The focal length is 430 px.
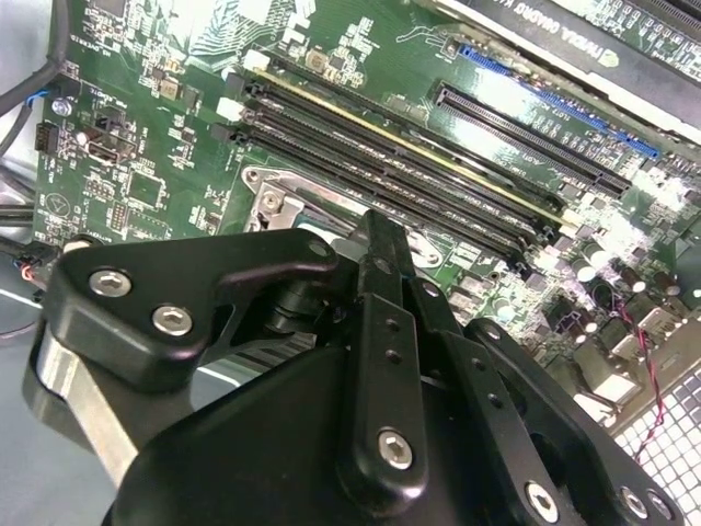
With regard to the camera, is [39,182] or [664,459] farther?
[39,182]

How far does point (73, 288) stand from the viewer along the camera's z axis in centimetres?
6.6

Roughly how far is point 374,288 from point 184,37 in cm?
14.1

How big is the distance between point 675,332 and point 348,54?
0.652 feet

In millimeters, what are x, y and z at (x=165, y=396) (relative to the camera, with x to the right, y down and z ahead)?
(-30, 22, 70)

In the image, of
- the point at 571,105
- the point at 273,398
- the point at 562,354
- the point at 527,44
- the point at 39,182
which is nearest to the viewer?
the point at 273,398

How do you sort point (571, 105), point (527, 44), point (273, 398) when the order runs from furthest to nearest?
point (571, 105), point (527, 44), point (273, 398)

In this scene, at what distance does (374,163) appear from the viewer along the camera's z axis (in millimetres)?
192

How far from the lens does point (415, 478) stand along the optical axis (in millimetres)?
61

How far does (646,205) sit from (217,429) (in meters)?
0.210

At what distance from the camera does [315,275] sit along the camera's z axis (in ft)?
0.344

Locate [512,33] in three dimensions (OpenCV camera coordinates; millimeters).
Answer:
(40, -55, 104)

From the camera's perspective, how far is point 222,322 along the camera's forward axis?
92 mm

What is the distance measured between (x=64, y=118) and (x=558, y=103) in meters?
0.217

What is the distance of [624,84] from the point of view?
0.107 m

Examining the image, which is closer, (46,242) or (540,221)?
(540,221)

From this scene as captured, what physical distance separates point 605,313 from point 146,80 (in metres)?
0.247

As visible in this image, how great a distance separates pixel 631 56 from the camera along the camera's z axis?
105 millimetres

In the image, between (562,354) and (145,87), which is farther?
(562,354)

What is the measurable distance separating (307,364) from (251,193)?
5.54 inches

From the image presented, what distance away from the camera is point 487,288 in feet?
0.727

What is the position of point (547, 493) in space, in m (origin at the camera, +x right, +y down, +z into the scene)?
(0.031, 0.037, 0.067)

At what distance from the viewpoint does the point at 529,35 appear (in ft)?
0.341
